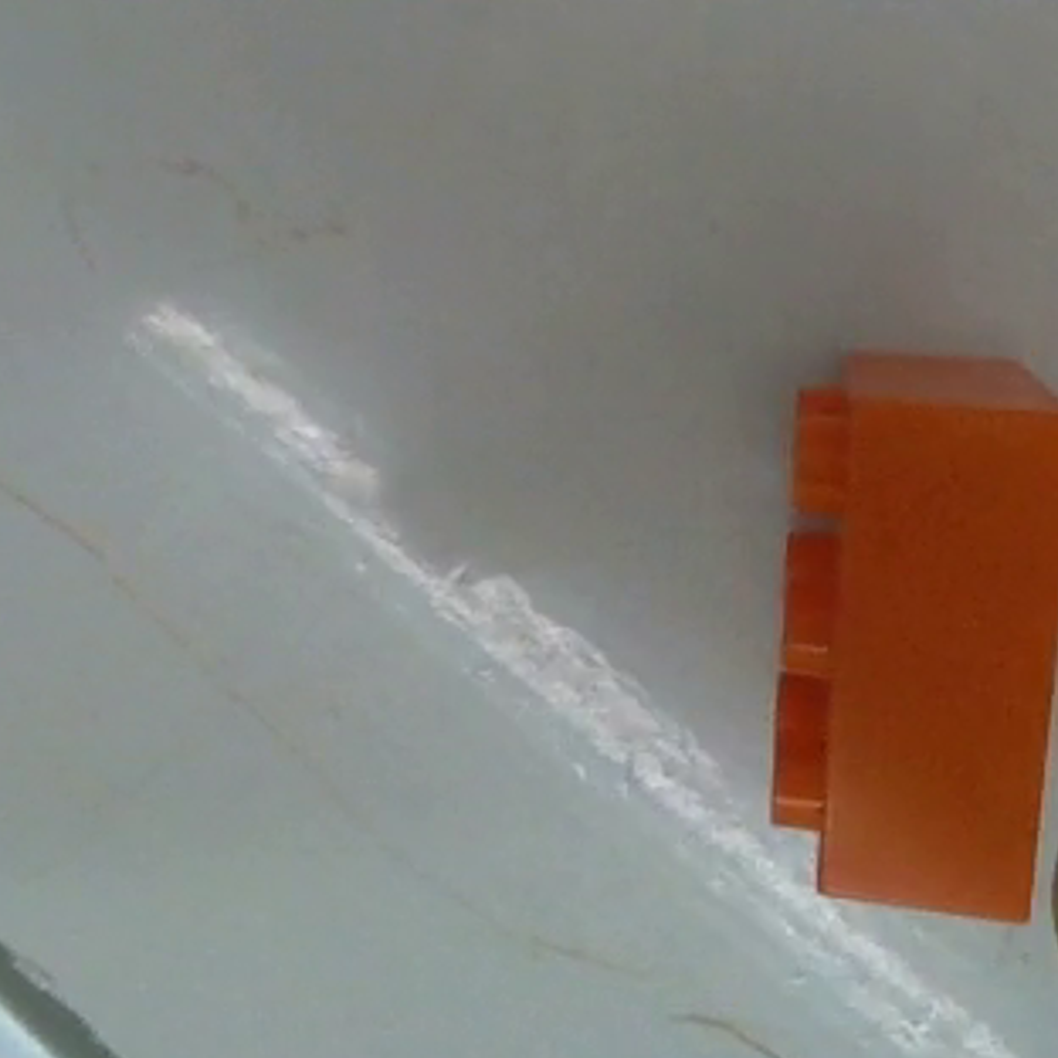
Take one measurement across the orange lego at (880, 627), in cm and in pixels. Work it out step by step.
Physical size ≈ 2.6 cm
Edges: (783, 618), (1056, 645)
Size in the image = √((1056 - 783)² + (645 - 618)²) = 274 px
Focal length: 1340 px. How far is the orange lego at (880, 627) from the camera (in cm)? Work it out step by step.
Depth = focal length × physical size / size in the image = 1340 × 2.6 / 274 = 12.7 cm
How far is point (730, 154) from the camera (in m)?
0.15
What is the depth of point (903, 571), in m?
0.12
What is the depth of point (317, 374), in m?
0.16
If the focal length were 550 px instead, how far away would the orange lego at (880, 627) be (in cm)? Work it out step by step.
Depth = focal length × physical size / size in the image = 550 × 2.6 / 274 = 5.2 cm
